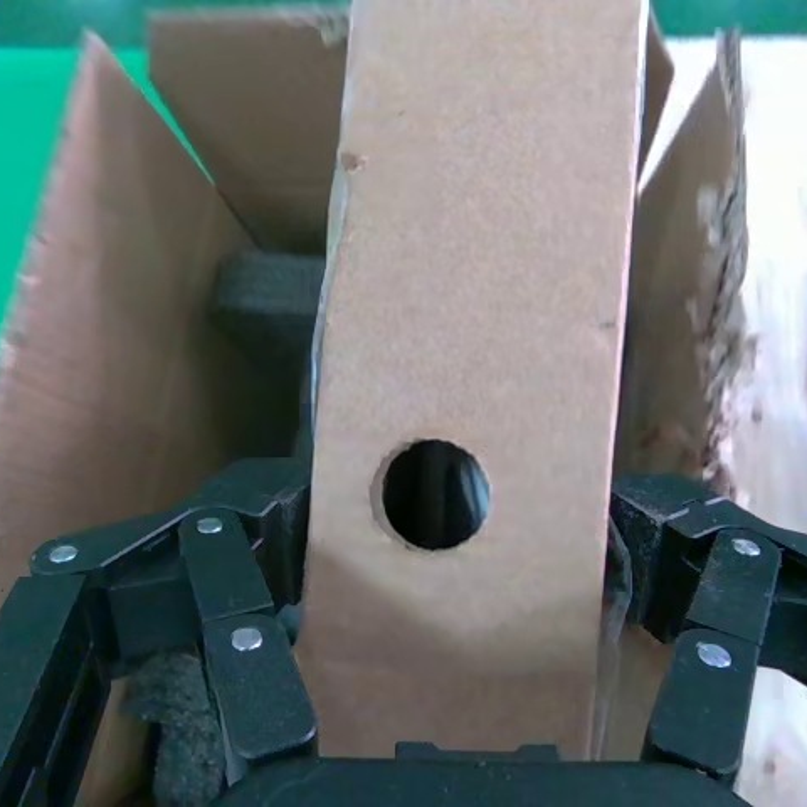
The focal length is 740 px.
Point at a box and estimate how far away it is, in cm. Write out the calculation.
Pixel: (471, 303)
Edge pixels: (320, 364), (618, 387)
Size in the image = √((618 − 320)² + (387 − 364)²) = 299 px
Real size ≈ 4.8 cm
Depth = focal length × real size ÷ size in the image = 740 × 4.8 ÷ 299 = 11.9 cm
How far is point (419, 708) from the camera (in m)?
0.118
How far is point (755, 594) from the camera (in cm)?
9.6
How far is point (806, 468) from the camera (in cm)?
46.2
